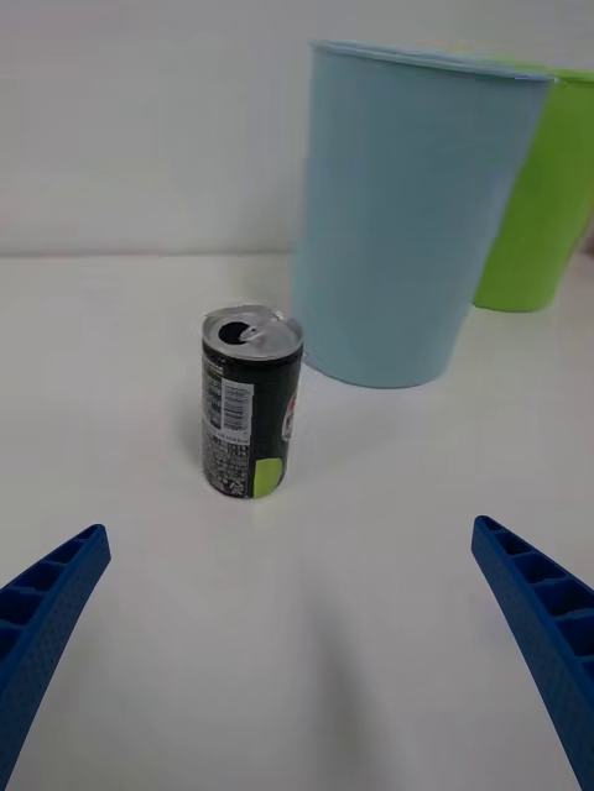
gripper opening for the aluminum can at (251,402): 5.1 cm
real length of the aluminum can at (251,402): 11.3 cm
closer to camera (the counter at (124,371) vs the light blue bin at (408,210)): the light blue bin
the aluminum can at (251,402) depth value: 24.7 cm
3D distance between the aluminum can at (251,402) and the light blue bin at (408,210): 17.0 cm
